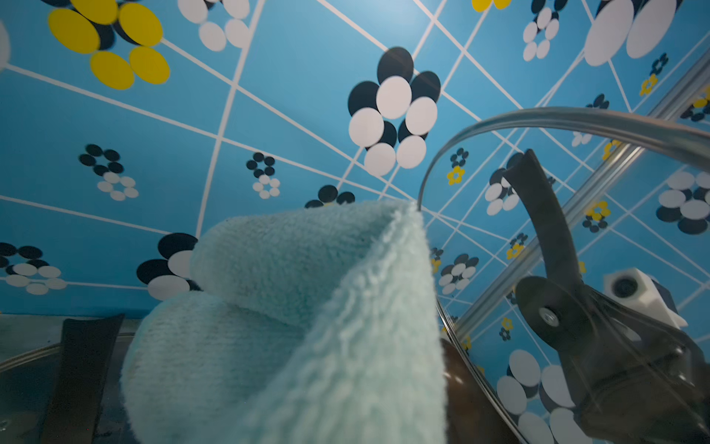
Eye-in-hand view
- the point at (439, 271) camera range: 0.633 metres
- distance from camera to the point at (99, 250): 0.347 metres
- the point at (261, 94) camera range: 0.311 metres
